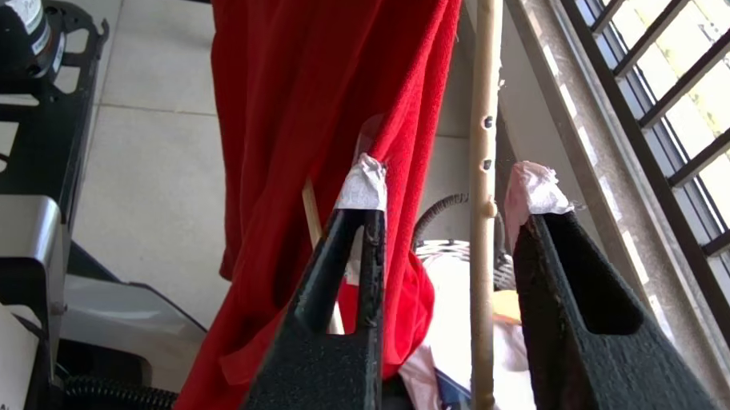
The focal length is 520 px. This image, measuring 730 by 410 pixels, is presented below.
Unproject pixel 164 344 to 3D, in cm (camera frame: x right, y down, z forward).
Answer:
(-21.9, 15.3, 59.4)

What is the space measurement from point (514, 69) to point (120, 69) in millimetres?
853

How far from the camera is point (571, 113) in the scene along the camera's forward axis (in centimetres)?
95.7

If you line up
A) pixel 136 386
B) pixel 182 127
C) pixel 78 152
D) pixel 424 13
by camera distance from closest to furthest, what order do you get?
pixel 424 13, pixel 78 152, pixel 136 386, pixel 182 127

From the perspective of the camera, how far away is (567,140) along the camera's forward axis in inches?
37.54

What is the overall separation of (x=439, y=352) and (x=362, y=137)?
0.464 m

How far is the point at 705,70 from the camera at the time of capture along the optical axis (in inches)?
30.59

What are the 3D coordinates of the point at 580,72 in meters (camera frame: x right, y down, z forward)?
(0.450, -0.277, 1.045)

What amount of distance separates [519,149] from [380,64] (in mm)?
1066

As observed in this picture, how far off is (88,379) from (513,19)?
3.459ft

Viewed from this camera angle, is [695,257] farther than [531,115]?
No

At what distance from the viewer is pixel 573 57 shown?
3.505ft

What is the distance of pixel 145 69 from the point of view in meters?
1.141

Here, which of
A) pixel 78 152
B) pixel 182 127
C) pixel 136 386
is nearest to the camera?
pixel 78 152

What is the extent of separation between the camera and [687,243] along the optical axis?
779mm

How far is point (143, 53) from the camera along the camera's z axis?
1164 mm

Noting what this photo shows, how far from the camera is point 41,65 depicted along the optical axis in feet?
1.520

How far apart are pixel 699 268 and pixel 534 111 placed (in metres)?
0.459

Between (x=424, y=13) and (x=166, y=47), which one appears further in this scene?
(x=166, y=47)

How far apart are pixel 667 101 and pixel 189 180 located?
0.871 m

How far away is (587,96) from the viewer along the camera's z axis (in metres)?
1.004

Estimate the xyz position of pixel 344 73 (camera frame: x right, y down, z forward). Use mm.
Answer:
(-5, -34, 136)

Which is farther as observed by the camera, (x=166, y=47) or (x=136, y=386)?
(x=166, y=47)
